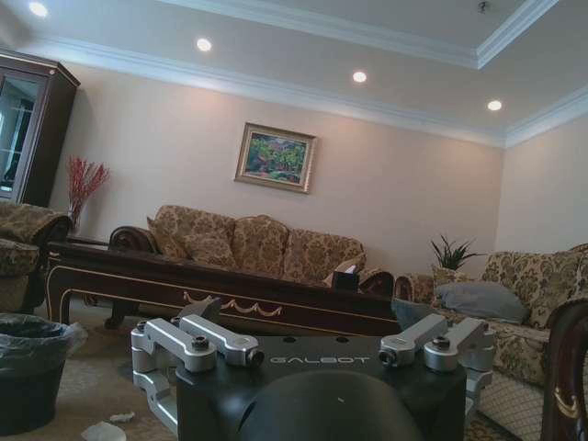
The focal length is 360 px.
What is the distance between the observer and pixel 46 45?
386.0cm

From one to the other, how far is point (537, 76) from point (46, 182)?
4.738m

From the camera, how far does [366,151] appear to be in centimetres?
406.0

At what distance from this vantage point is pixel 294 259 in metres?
3.509

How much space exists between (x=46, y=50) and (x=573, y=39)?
4.907 meters

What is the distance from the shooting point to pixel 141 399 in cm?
135.6

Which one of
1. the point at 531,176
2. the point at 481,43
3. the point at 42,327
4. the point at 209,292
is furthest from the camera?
the point at 531,176

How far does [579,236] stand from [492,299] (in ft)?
4.852

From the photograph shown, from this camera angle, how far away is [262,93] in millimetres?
4021

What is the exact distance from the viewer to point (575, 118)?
3.284 meters

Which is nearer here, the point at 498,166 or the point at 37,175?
the point at 37,175

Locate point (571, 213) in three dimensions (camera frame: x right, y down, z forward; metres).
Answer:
(2.489, -0.084, 3.144)

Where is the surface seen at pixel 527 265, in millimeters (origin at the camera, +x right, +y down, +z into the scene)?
(1626, 293, 2429)

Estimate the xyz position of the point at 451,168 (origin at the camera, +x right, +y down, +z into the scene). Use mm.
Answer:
(1871, -629, 4131)

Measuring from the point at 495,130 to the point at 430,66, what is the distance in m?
1.540

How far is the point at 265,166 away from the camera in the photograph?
3936mm

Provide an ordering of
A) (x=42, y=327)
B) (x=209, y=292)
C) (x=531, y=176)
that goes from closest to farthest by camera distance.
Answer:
(x=42, y=327) → (x=209, y=292) → (x=531, y=176)

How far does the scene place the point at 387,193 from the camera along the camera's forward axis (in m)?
4.030

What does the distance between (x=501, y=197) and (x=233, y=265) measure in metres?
3.165

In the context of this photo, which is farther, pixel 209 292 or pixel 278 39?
pixel 278 39

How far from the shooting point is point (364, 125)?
409.1 cm

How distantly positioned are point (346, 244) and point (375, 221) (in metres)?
0.581

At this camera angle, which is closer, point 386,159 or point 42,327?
point 42,327
